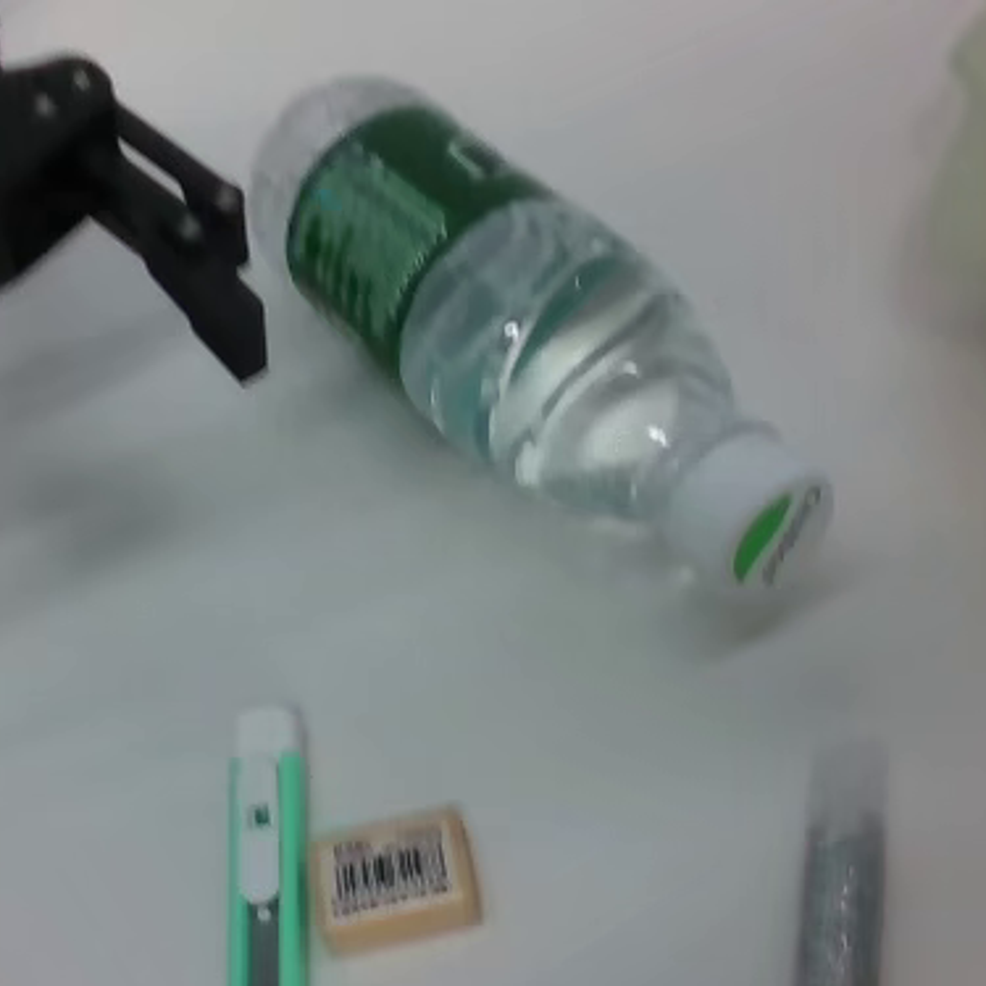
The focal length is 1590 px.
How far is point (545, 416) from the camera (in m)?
0.34
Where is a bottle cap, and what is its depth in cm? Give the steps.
Pixel: (748, 514)
Edges: (695, 568), (801, 462)
Span in the image = √((801 - 695)² + (568 - 462)²) = 150 px
Physical span ≈ 2.9 cm
Distance = focal length × physical span / span in the image = 1590 × 2.9 / 150 = 30.7 cm
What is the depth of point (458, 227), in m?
0.36
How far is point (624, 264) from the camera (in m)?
0.34
